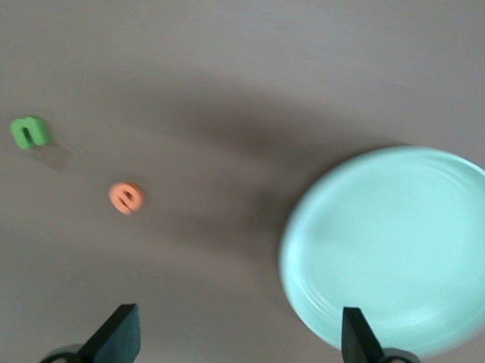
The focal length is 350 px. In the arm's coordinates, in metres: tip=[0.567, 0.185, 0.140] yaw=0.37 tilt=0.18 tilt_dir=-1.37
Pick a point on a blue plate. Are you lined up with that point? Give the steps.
Blue plate: at (408, 235)
Spot straight below the gripper: (257, 208)
Offset right in the picture ≈ 0.134 m
Offset up in the picture ≈ -0.025 m
Picture right, in the arm's axes = (cos(yaw), sin(yaw)) = (cos(0.37), sin(0.37)) = (0.932, 0.362)
Picture up, in the arm's axes = (-sin(yaw), cos(yaw)) = (-0.362, 0.932)
Move = offset right · picture right + offset up · picture up = 0.134 · (0.932, 0.362) + (-0.025) · (-0.362, 0.932) = (0.134, 0.025) m
Goal = tip + move = (0.567, 0.185) + (0.134, 0.025) = (0.701, 0.210) m
Length of the move = √(0.134² + 0.025²) = 0.136 m
Lined up (within 0.02 m)? 0.136 ≥ 0.02, so no
